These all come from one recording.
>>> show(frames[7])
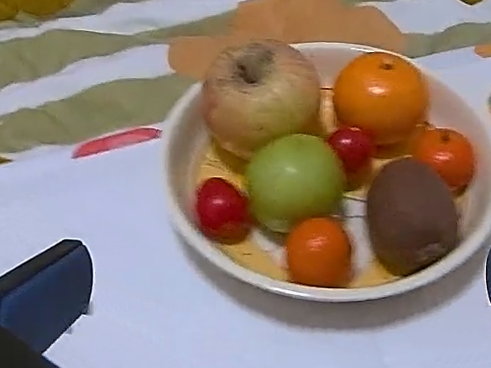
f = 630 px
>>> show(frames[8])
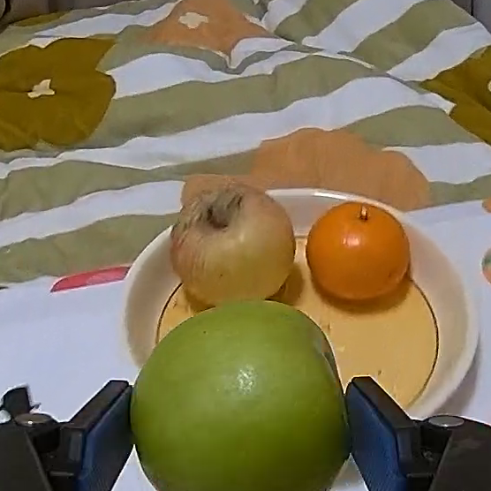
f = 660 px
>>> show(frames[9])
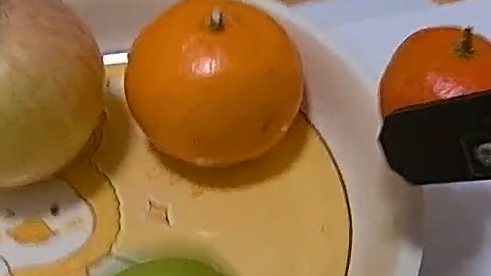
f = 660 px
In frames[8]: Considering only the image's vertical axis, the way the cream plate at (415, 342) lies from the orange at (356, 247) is down.
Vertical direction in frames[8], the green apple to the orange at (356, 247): up.
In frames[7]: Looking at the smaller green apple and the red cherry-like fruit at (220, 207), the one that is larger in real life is the smaller green apple.
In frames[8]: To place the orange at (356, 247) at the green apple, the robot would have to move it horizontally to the left in the image.
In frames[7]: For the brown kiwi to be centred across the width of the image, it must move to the left.
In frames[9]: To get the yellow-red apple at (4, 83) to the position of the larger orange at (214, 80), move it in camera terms 0.065 meters to the right, 0.002 meters up and 0.012 meters forward.
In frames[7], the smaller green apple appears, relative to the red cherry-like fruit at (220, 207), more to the right.
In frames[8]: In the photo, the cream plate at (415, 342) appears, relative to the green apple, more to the right.
